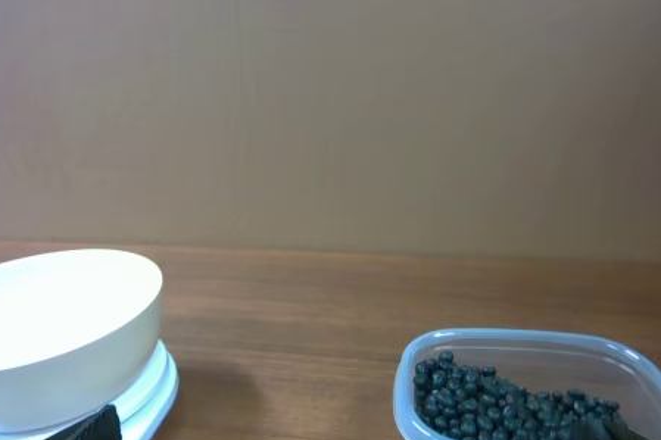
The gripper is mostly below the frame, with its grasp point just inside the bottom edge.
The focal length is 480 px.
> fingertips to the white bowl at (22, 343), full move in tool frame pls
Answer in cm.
26.1 cm to the left / 14.0 cm down / 23.9 cm forward.
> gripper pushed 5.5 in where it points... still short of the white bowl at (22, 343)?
Yep.
